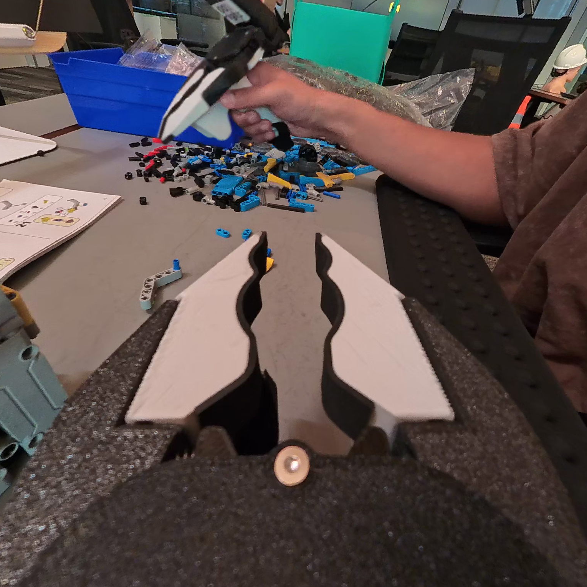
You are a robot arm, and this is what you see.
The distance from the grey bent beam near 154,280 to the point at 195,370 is 19.5 centimetres.
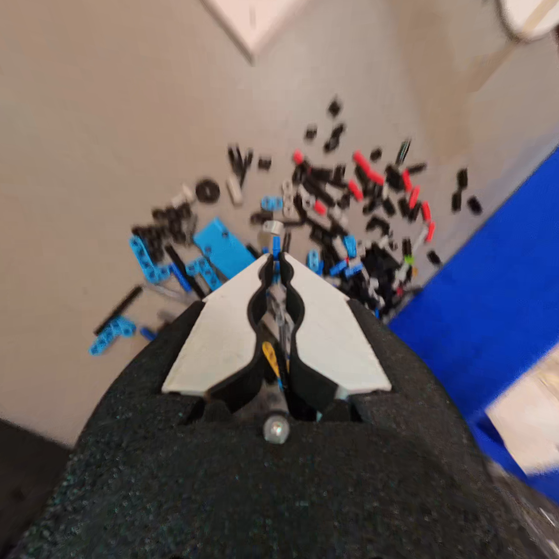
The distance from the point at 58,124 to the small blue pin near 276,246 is 14.2 centimetres.
